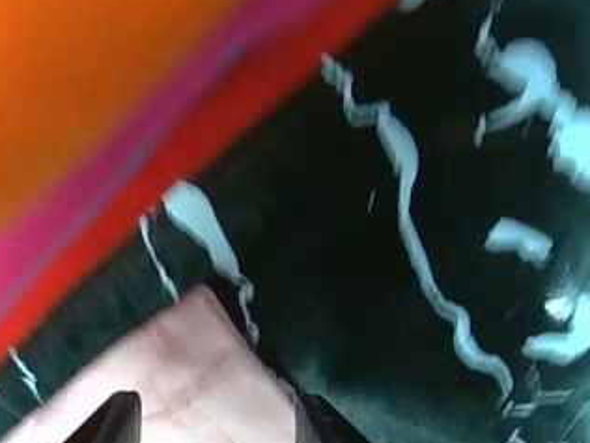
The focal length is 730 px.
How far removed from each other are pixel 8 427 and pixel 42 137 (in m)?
0.128

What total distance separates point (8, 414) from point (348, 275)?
98mm

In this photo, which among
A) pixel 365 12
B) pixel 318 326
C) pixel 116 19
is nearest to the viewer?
pixel 116 19

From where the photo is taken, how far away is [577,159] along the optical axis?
137 mm

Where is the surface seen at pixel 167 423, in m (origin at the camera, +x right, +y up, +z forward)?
(-0.030, -0.048, 0.168)

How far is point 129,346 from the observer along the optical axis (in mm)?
166

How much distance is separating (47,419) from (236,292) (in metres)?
0.062

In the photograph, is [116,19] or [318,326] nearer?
[116,19]

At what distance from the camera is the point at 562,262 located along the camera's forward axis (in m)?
0.141

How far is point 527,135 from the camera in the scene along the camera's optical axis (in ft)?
0.454

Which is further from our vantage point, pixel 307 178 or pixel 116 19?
pixel 307 178

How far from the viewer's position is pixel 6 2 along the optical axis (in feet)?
0.228

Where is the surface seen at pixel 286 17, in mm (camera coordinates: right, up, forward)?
(-1, 27, 101)

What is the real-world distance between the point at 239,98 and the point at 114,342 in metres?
0.069

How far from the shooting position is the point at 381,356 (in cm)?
15.2

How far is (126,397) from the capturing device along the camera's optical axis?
13.8cm

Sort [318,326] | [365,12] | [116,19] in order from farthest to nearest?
[318,326]
[365,12]
[116,19]

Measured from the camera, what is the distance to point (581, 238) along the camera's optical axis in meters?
0.139

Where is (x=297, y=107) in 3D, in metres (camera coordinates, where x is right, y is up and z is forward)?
(0.000, 0.022, 0.148)

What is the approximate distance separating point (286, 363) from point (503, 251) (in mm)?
50

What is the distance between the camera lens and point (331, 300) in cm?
15.3
